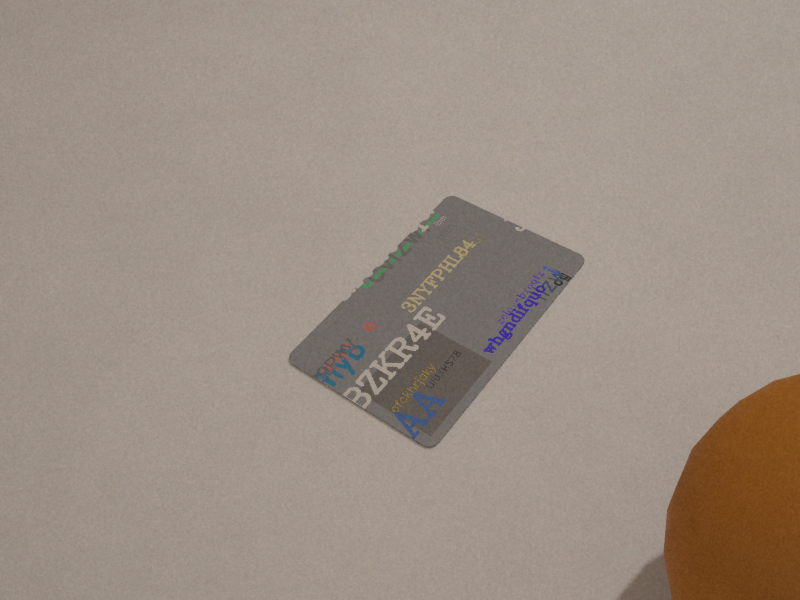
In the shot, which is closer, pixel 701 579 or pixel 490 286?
pixel 701 579

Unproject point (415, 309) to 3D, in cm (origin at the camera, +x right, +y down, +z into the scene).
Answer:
(0.5, 0.3, 26.8)

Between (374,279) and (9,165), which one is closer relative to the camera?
(374,279)

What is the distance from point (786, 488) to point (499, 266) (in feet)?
0.453

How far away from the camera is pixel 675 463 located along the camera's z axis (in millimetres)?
230

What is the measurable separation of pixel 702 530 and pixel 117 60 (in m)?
0.304

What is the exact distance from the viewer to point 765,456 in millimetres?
158

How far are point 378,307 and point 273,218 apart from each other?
56 millimetres

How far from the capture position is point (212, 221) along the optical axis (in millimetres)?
299

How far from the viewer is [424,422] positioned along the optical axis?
242 millimetres

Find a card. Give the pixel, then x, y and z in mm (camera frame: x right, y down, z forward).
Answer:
(437,318), at (11, 6, 265)

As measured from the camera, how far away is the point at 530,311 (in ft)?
0.870

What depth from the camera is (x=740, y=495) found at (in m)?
0.158

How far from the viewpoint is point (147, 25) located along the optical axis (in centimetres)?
38.1

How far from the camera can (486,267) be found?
278 millimetres

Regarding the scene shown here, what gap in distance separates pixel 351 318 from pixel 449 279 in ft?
0.111

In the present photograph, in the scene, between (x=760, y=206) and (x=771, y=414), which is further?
(x=760, y=206)

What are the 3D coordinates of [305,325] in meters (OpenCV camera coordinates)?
(-0.029, 0.008, 0.267)
